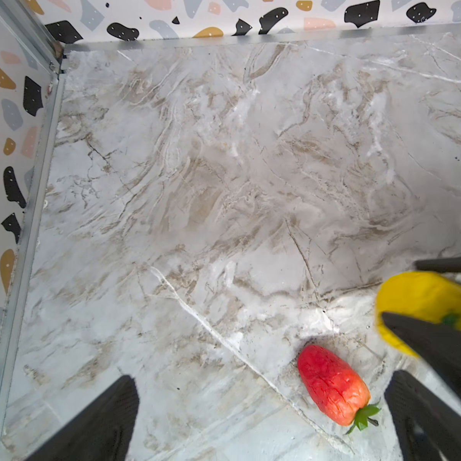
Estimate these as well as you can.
Distance from the fingertips to the red strawberry-like fruit: one hundred eighty-seven millimetres.
